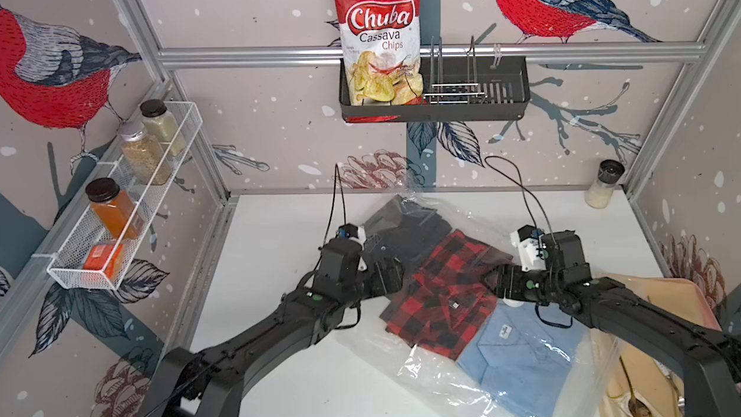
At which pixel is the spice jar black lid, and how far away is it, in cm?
(151, 108), 81.7 cm
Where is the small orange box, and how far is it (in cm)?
(99, 258), 68.2 cm
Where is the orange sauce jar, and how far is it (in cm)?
(111, 204), 67.0 cm
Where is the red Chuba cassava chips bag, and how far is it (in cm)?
(379, 20), 83.1 cm
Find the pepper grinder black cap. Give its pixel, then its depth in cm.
(609, 172), 111.6 cm
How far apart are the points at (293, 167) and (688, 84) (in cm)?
102.7
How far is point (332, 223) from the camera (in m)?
0.70
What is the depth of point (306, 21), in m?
0.93
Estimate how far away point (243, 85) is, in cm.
105.1
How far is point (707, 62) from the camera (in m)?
0.95
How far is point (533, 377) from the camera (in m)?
0.88
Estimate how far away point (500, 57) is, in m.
0.93
